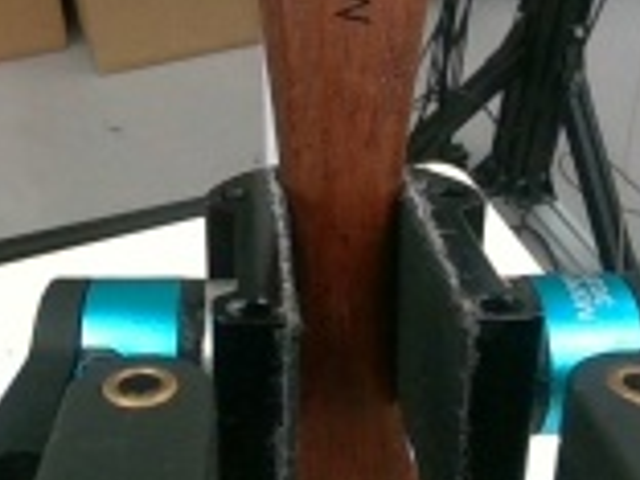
**The spot at column 145, row 190 is how far from the camera (centimetres)?**
159 cm

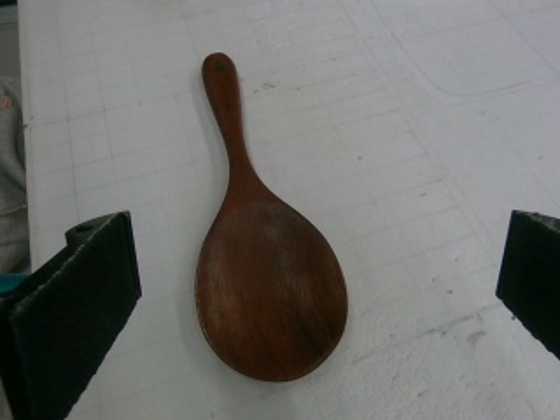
**The spot at column 74, row 93 is how far from the camera (centimetres)?**
26 cm

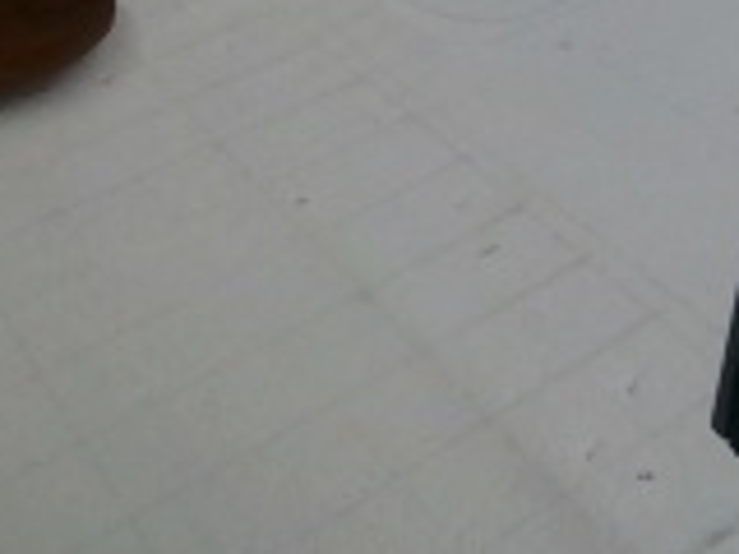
**The spot at column 394, row 177 is how far from the camera (centimetres)?**
25 cm

